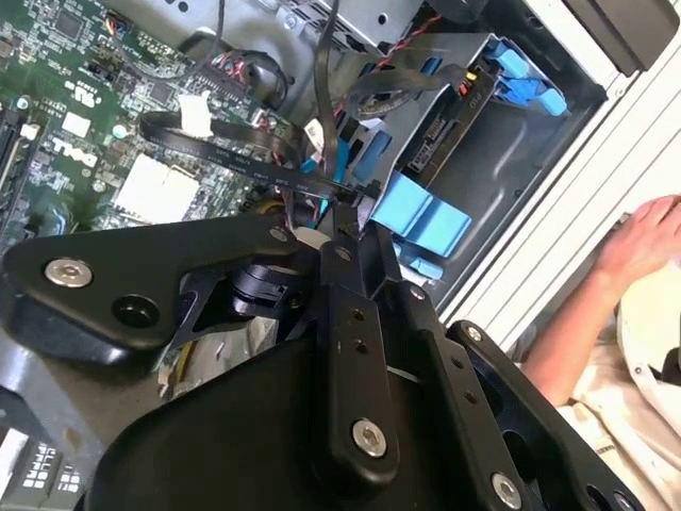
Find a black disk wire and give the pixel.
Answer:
(255, 163)

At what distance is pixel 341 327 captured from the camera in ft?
0.281

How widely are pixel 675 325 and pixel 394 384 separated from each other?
2.948 ft

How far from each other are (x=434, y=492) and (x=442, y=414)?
14 mm

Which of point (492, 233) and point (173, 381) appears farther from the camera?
point (173, 381)

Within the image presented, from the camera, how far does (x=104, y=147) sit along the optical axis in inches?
11.02

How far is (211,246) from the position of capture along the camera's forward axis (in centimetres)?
9.3

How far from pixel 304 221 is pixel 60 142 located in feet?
0.555

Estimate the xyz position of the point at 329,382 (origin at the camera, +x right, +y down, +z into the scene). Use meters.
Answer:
(-0.002, 0.022, 0.071)

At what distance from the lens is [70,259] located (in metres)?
0.071

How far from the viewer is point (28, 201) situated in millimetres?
280

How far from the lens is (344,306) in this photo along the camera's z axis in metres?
0.094

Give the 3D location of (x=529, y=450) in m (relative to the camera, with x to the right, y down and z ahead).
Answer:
(0.041, 0.043, 0.091)

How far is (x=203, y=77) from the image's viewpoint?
0.276 m

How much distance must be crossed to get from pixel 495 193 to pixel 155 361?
22.0cm

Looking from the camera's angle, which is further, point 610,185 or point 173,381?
point 610,185

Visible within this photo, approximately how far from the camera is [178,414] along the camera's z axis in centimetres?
6.1

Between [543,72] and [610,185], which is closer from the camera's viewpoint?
[543,72]
